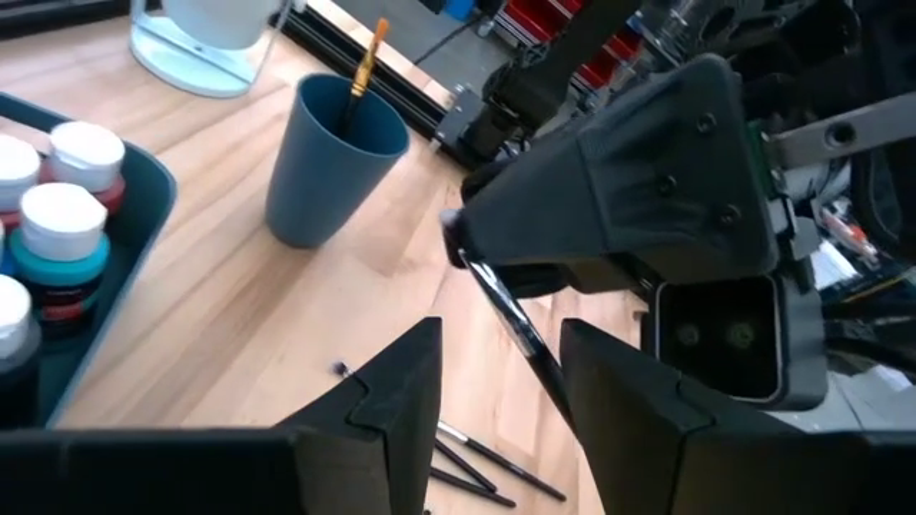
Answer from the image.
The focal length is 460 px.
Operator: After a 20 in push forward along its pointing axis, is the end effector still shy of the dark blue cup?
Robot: no
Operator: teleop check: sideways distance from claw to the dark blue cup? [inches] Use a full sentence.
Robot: Relative to the jaws, the side-to-side position of the dark blue cup is 3.9 in left.
